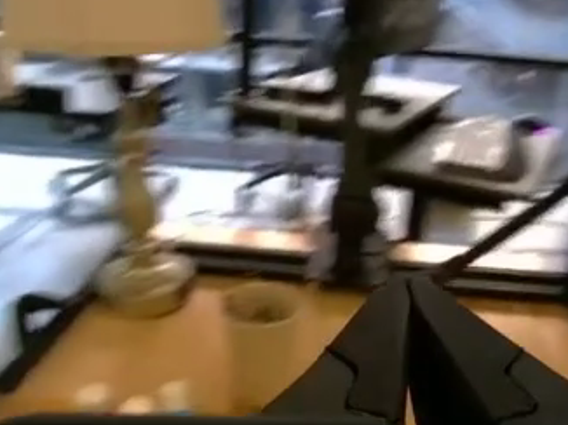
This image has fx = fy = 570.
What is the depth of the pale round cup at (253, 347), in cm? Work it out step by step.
Real size ≈ 6.6 cm
Edge pixels: (230, 347), (293, 347)
Size in pixels = 293 - 230 = 63 px
Depth = focal length · real size / size in pixels = 570 · 6.6 / 63 = 59.7 cm
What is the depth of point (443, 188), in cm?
120.9
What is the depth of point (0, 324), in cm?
206.6
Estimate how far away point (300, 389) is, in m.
0.064
